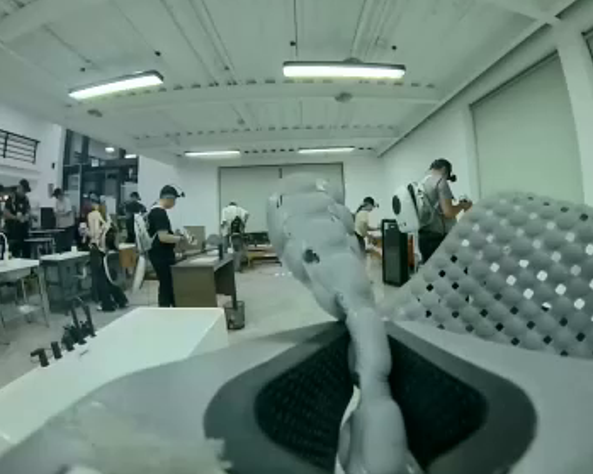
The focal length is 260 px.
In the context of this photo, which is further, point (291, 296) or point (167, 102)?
point (291, 296)

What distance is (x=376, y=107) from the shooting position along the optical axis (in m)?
3.581

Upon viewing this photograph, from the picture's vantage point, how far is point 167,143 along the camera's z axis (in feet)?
15.464

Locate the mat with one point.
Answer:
[296, 405]

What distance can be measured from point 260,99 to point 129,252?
11.924ft

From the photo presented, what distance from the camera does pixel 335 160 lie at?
5204mm

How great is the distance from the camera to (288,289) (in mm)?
4231

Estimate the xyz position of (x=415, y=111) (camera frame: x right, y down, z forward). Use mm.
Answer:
(1919, -2066, 3560)

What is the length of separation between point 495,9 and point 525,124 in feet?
3.998

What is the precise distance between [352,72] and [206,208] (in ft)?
14.546

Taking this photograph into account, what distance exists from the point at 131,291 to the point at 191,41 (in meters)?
3.879

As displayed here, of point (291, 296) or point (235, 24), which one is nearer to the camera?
point (235, 24)

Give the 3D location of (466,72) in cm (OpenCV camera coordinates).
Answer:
(186.6, -184.3, 207.5)

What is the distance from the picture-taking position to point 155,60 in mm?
2194

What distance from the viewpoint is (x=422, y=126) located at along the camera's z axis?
145.48 inches

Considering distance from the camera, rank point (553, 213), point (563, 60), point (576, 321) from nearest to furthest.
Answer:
1. point (576, 321)
2. point (553, 213)
3. point (563, 60)

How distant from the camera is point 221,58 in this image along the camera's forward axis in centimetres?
226.4

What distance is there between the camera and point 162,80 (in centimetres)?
212.7
